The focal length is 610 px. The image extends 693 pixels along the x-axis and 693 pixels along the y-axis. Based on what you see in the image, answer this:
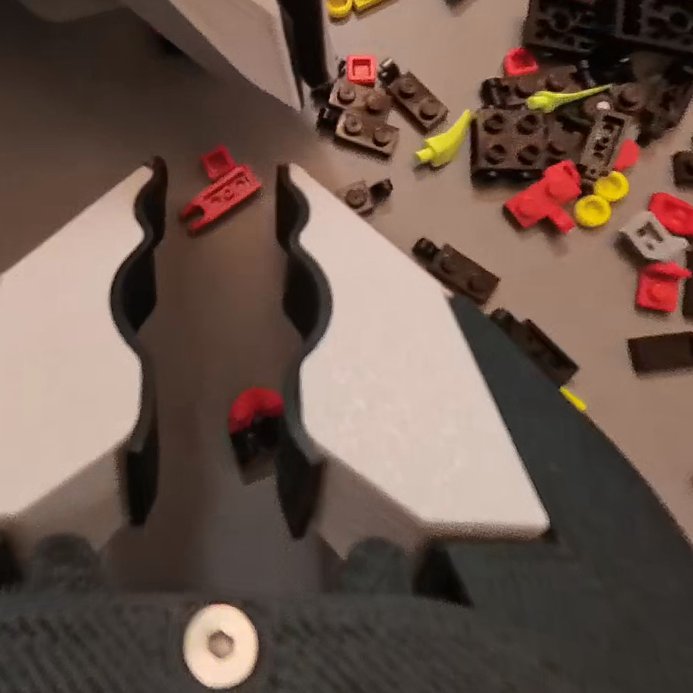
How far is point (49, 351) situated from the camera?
78mm

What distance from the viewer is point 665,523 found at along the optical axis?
7.6 cm

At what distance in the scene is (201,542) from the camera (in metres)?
0.160

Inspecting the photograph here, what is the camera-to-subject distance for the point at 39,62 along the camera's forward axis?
15.4 centimetres

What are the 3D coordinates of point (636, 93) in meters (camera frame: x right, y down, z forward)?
(0.072, -0.067, 0.165)

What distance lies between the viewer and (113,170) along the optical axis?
15.7cm

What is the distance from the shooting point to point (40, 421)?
7.0cm

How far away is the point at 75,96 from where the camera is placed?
0.156 metres

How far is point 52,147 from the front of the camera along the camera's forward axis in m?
0.155

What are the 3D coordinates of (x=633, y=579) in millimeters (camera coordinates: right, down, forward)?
(25, 20, 71)

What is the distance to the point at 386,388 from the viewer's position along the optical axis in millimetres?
83

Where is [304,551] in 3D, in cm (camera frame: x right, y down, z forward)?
(-1.3, 4.7, 16.3)

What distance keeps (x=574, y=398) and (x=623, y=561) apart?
3.84 inches
